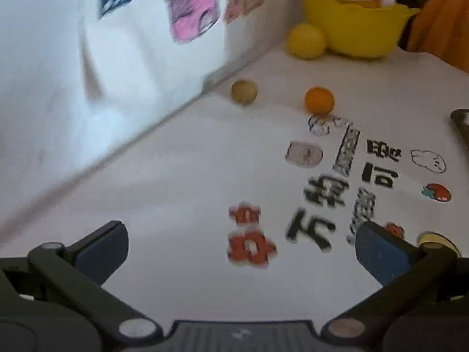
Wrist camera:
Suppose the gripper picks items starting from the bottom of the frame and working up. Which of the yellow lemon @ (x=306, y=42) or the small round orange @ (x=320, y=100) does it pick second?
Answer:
the yellow lemon
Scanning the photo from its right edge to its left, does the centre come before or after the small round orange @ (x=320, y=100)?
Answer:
after
